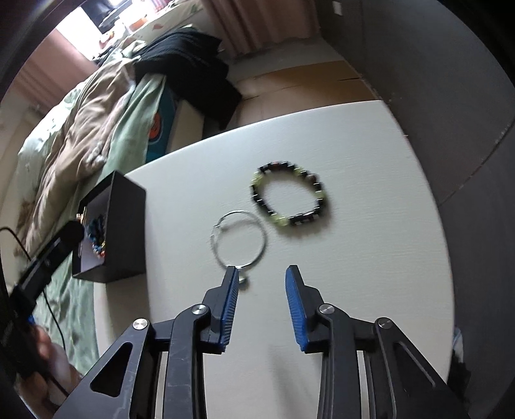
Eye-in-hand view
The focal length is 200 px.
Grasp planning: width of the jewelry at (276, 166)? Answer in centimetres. Something like 6.1 centimetres.
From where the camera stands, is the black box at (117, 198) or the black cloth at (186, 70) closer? The black box, I think.
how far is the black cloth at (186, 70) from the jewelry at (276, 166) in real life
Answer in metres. Roughly 0.700 metres in a straight line.
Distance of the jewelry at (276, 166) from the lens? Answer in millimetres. 179 millimetres, roughly.
